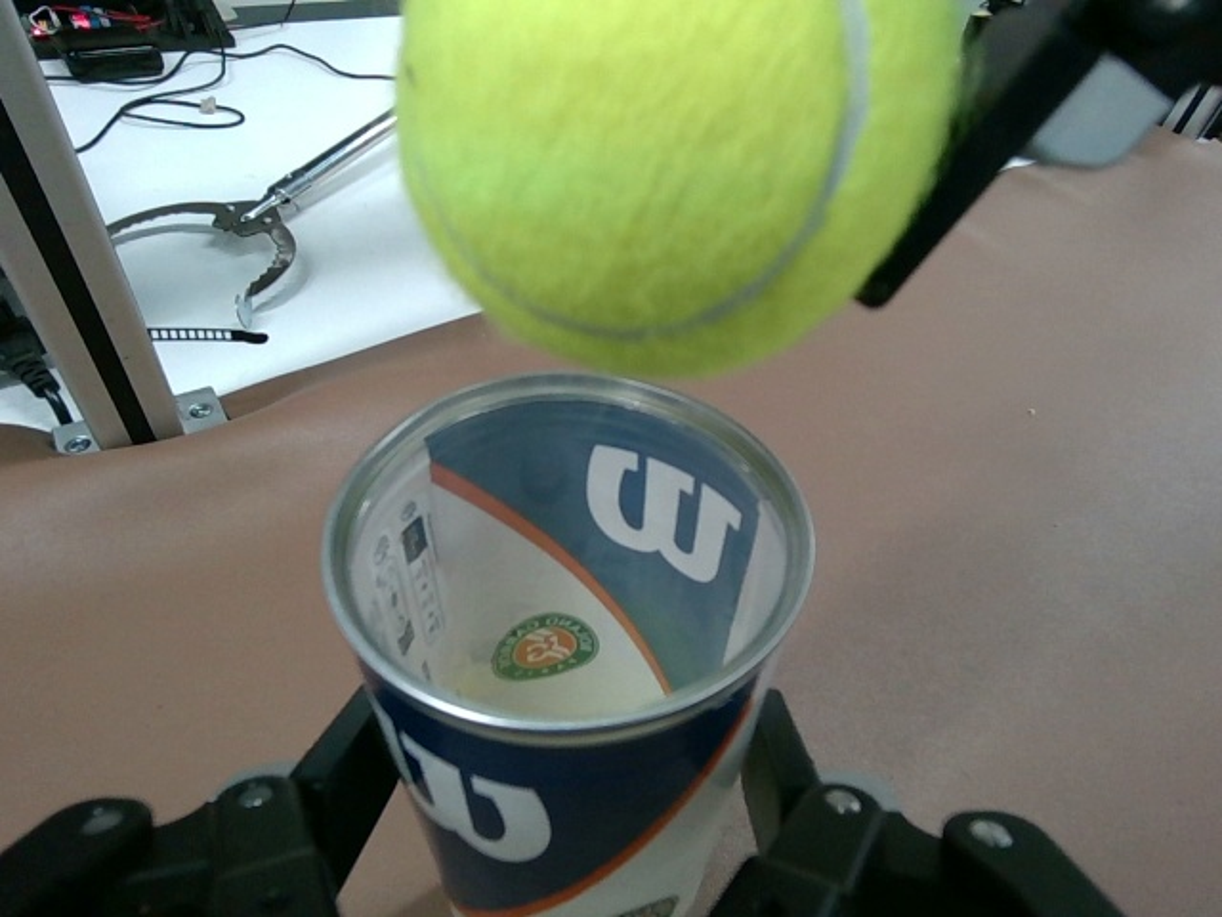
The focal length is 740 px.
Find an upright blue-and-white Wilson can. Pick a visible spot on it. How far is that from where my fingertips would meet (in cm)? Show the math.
Where the fingertips would meet: at (570, 746), depth ≈ 16.4 cm
Upright blue-and-white Wilson can: at (571, 650), depth ≈ 18.0 cm
Forward = object depth − fingertip depth = 18.0 − 16.4 = 1.6 cm
Right of the fingertips ≈ -0.1 cm
Down from the fingertips ≈ -1.8 cm
Straight-line distance = √(forward² + right² + down²) = √(1.6² + (-0.1)² + (-1.8)²) = 2.4 cm
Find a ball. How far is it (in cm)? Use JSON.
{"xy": [669, 172], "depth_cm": 9.7}
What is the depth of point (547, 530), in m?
0.16
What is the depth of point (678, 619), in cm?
16.6
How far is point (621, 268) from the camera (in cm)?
10.6
